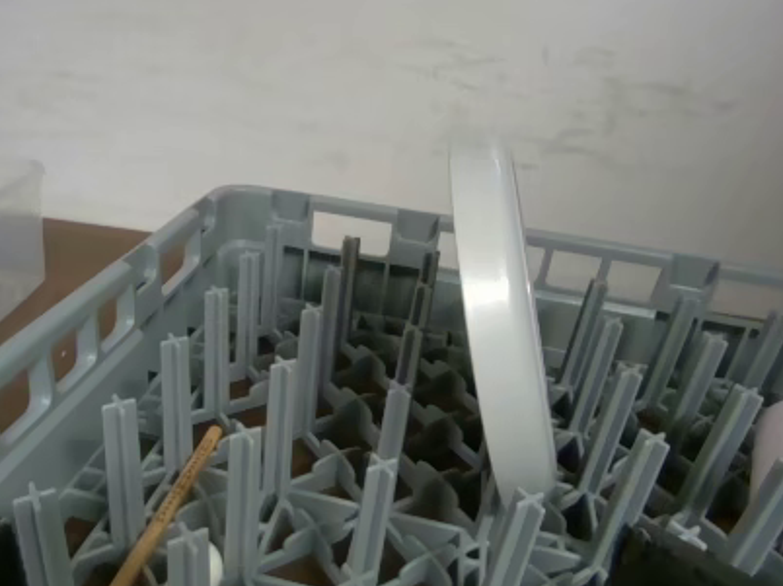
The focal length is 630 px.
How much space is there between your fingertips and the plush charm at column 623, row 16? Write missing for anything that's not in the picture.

missing

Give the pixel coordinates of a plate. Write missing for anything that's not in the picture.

column 499, row 324

